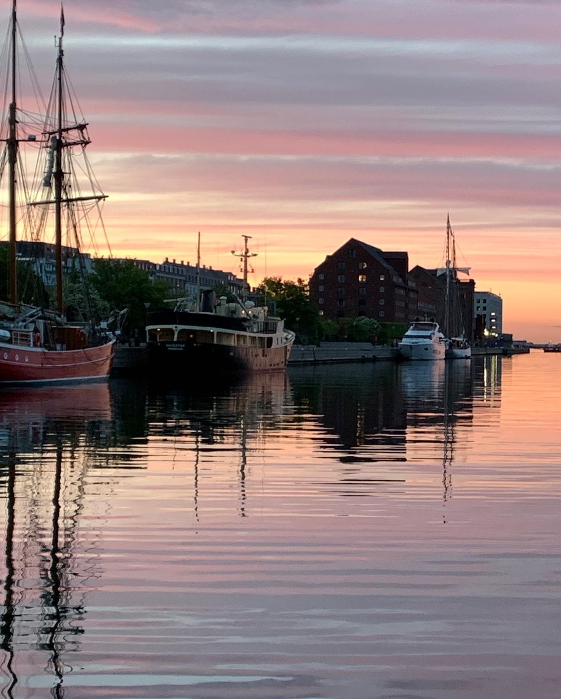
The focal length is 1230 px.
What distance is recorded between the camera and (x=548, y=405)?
54.4m

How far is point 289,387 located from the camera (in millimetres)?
73812

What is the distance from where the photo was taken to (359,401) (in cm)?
5556

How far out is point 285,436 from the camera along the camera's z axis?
3353 centimetres

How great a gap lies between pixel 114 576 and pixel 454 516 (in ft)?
21.2

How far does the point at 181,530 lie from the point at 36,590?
4.12 meters

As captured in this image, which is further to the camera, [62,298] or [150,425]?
[62,298]

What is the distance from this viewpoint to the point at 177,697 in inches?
333

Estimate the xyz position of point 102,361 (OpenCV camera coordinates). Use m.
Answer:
(-11.15, 0.75, 77.44)

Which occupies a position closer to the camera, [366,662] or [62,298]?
[366,662]

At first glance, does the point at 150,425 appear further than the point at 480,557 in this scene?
Yes

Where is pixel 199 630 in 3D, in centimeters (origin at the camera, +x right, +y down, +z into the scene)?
(-68, 235, 1030)

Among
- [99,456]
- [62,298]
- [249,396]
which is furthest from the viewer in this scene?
[62,298]

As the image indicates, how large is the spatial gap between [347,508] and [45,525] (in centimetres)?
459

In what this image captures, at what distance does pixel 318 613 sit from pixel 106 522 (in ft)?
19.6

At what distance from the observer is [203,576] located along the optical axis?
41.5ft

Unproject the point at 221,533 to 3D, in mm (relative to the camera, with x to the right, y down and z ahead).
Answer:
(-752, 2325, 15609)

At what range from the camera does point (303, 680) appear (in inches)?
350

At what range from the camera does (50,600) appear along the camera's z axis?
11.4 meters

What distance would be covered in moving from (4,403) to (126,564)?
37.4m

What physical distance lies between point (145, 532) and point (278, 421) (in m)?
25.0

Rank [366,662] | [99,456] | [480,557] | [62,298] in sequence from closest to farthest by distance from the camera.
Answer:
[366,662]
[480,557]
[99,456]
[62,298]

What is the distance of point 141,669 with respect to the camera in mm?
9164
